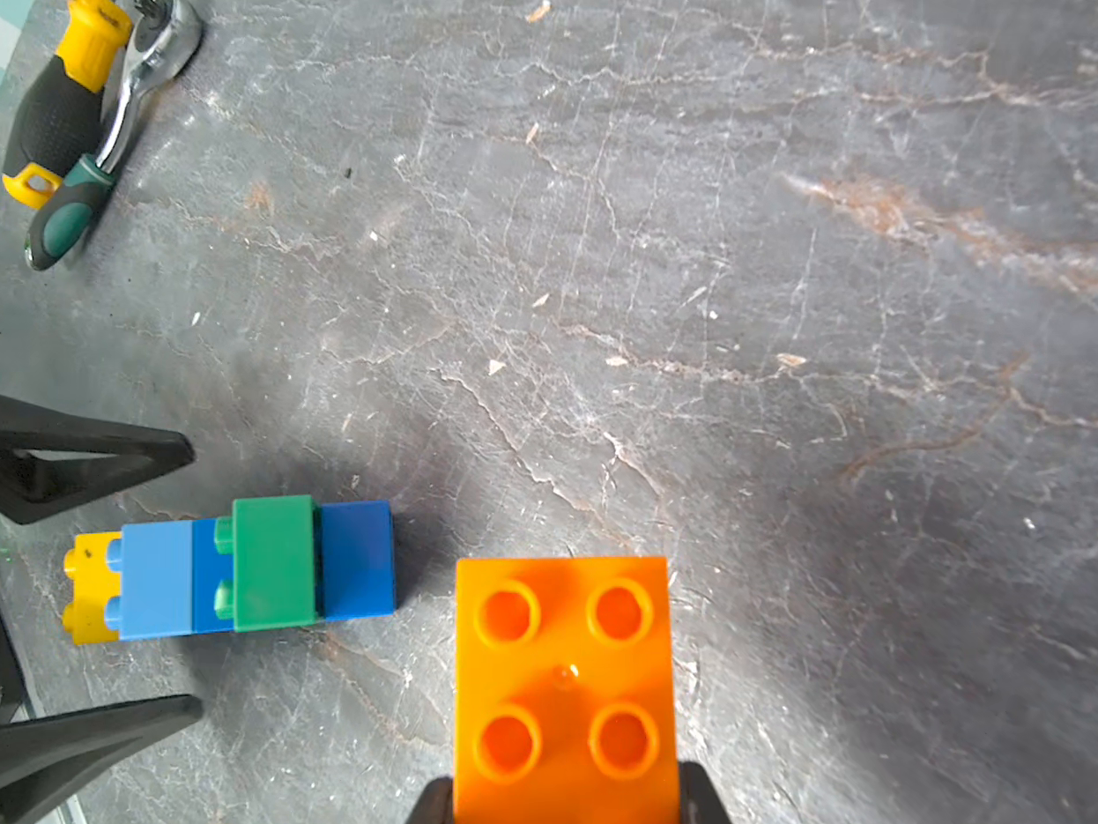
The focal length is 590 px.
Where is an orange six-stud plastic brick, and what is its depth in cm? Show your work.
Position in the image: (562, 674)
Edge pixels: (456, 750), (677, 746)
Span in pixels = √((677 - 456)² + (750 - 746)²) = 221 px
Physical span ≈ 3.2 cm
Depth = focal length × physical span / span in pixels = 590 × 3.2 / 221 = 8.5 cm
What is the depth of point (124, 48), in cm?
31.7
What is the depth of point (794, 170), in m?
0.155
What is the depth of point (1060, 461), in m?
0.125
